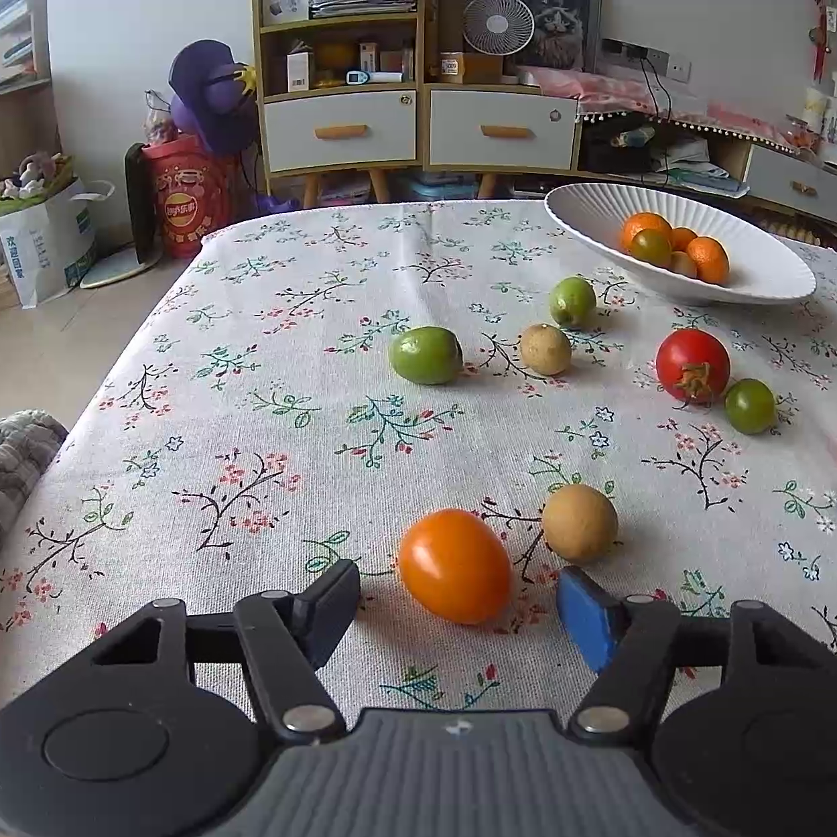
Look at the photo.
[request] I'm curious how wide the tan round fruit is.
[reply] Approximately 1.0 inches.
[request] What's the 3D distance the white bowl seen at (x=761, y=267) to the small green tomato seen at (x=750, y=406)?
[reply] Roughly 7.5 inches.
[request] gripper aperture needed for the orange tomato seen at (x=454, y=565)?
[reply] Approximately 1.2 inches.
[request] Work out how far the floral worktop is from the camera's viewpoint.
[reply] Roughly 9.4 inches from the viewpoint.
[request] What's farther from the viewpoint: the orange tomato seen at (x=454, y=565) or the large red tomato seen at (x=693, y=365)?
[reply] The large red tomato is the farther one.
